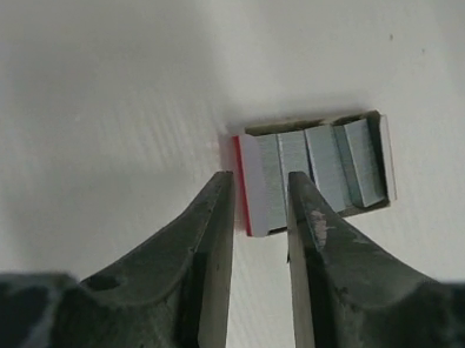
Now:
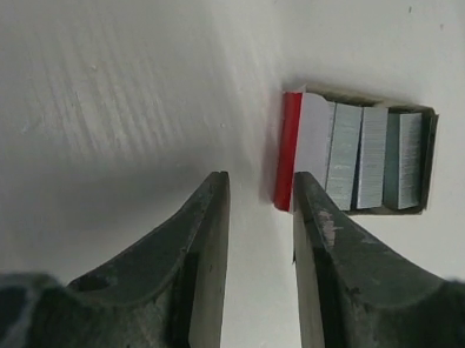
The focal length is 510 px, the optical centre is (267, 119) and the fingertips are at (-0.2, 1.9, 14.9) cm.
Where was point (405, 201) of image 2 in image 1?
[370, 199]
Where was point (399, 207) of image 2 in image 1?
[365, 205]
